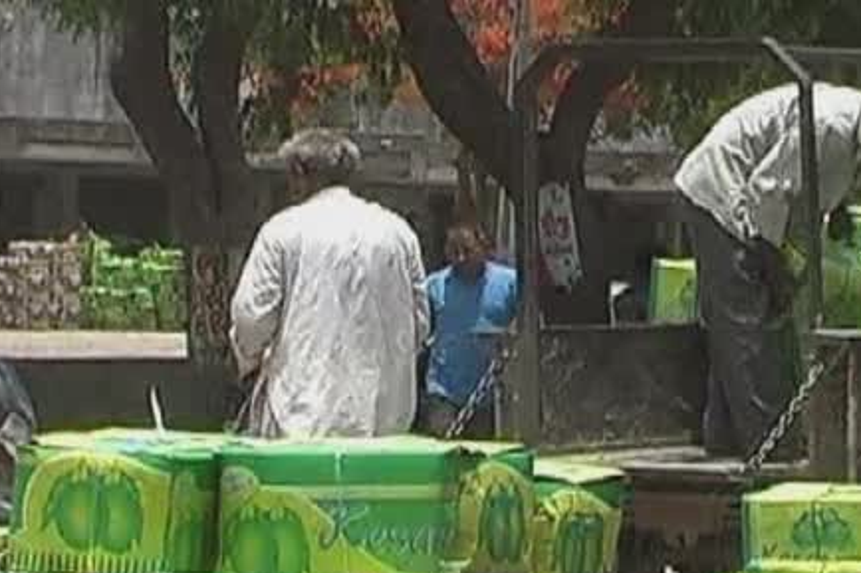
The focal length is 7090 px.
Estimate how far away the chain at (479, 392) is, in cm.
2709.4
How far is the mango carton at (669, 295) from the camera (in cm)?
2765.6
